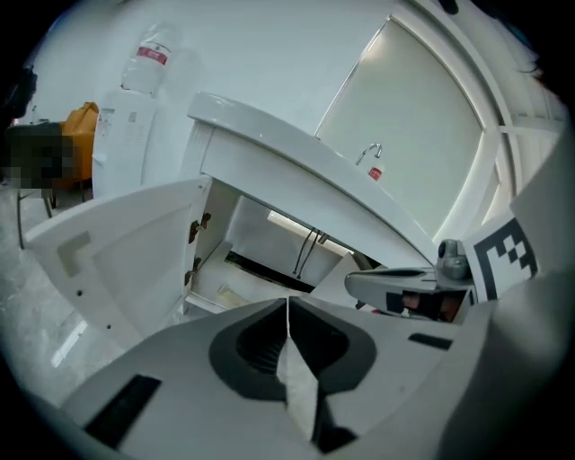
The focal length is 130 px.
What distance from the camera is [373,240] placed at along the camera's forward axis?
11.53 inches

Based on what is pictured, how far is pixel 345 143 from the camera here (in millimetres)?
725

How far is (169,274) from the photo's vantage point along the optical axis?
247mm

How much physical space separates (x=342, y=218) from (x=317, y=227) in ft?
0.185

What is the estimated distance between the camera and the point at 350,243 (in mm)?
299

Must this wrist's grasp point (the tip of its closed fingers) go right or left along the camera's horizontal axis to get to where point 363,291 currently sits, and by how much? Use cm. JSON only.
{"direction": "right", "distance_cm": 7.9}

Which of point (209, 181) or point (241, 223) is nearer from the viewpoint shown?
point (209, 181)

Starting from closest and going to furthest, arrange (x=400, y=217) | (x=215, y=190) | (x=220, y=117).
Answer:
(x=220, y=117)
(x=400, y=217)
(x=215, y=190)

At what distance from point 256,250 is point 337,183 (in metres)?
0.749

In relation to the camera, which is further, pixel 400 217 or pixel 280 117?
pixel 280 117

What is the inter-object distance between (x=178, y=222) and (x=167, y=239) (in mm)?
37

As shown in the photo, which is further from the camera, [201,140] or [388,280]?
[201,140]

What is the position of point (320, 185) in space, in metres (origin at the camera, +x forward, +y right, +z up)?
(0.241, 0.062, 0.085)

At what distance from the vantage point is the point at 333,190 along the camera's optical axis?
0.244 meters

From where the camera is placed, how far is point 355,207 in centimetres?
25.7

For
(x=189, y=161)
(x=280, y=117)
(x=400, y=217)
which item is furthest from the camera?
(x=280, y=117)

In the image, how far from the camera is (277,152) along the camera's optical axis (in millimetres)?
204

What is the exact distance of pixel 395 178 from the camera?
779mm

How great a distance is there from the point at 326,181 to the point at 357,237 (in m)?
0.150

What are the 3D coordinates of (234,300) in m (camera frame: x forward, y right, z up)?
(0.496, -0.211, -0.282)

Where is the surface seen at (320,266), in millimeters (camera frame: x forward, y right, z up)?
(914, 231, -246)

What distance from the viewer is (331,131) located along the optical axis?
0.703 meters

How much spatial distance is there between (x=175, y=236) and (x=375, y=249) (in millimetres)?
450

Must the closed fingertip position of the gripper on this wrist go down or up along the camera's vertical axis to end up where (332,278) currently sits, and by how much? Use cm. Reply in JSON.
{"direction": "down", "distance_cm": 17.9}

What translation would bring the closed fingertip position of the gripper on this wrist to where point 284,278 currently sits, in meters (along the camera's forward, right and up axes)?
(0.864, -0.028, -0.295)

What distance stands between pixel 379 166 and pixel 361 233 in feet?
1.778

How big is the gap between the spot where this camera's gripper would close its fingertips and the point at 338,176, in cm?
19.6
